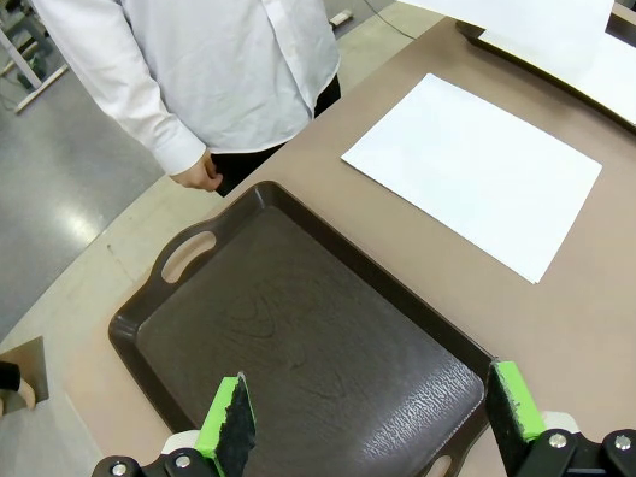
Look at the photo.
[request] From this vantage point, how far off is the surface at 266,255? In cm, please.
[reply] 52.0 cm
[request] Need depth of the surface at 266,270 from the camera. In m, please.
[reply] 0.512 m
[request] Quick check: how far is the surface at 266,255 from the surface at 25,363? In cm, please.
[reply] 148.6 cm
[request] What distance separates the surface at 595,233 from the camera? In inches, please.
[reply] 18.4 in
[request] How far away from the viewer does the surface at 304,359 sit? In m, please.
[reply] 0.455 m
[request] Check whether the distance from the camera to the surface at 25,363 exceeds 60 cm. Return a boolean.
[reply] true
